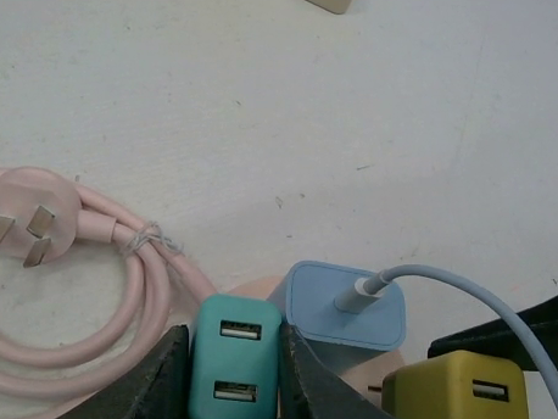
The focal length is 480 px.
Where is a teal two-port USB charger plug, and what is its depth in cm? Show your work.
Pixel: (235, 383)
Endpoints: (192, 366), (276, 372)
Apparent size = √((276 − 192)² + (372 − 366)²) = 84 px
Actual size ≈ 2.4 cm
Depth = focal length × actual size / apparent size = 480 × 2.4 / 84 = 13.7 cm
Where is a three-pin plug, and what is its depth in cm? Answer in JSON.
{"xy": [24, 218], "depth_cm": 17.8}
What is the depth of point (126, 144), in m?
0.238
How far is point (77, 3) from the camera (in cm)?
26.3
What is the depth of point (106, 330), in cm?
19.6
